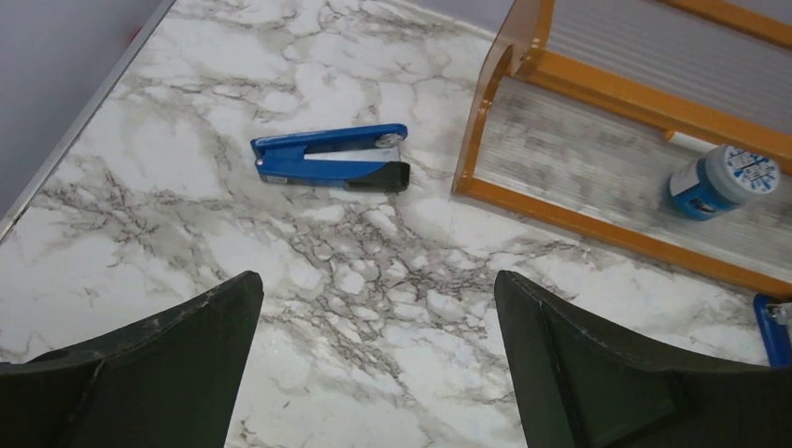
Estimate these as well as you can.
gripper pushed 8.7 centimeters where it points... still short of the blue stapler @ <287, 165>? Yep
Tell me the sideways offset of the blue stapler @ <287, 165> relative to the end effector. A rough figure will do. Left 10 centimeters
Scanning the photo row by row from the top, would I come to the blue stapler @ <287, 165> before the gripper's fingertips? Yep
